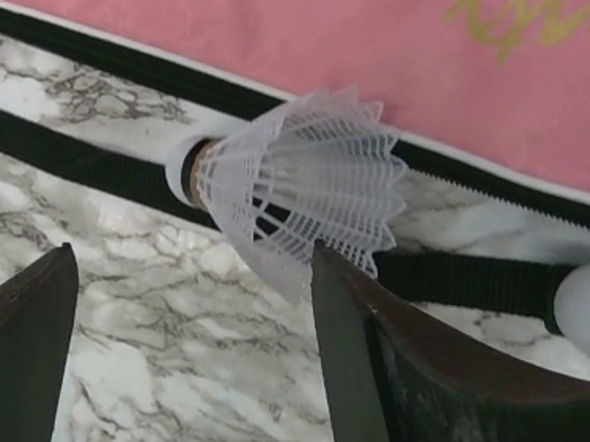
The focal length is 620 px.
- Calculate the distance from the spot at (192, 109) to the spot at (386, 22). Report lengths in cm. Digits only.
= 8.0
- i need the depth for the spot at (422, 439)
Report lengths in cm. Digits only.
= 7.2
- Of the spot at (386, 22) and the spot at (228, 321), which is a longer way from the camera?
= spot at (228, 321)
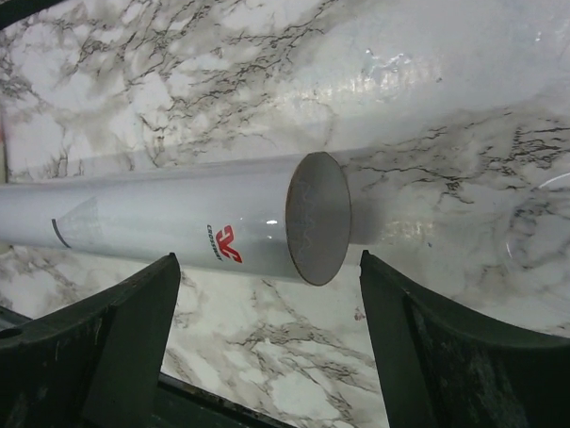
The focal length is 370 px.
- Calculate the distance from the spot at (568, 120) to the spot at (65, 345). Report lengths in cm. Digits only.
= 18.5
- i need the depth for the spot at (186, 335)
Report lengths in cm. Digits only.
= 33.0
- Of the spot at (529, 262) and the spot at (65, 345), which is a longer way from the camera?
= spot at (529, 262)
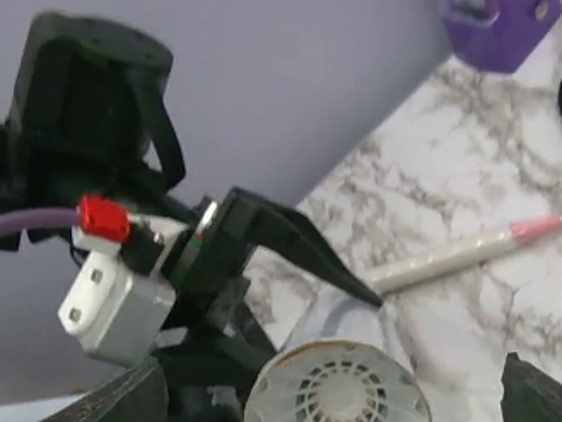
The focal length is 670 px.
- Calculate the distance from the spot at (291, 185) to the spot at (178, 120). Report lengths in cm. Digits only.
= 16.8
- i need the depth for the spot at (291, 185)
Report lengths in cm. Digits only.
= 85.0
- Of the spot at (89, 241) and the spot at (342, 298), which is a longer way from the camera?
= spot at (342, 298)
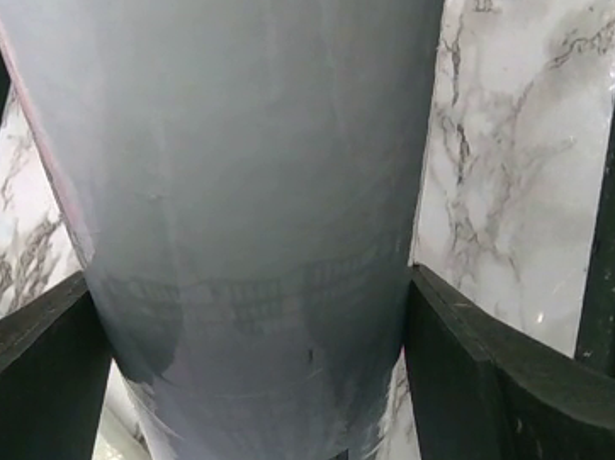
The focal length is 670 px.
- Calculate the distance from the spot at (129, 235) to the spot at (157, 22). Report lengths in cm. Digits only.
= 3.4
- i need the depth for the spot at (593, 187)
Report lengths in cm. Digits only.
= 32.6
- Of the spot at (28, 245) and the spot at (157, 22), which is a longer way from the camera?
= spot at (28, 245)
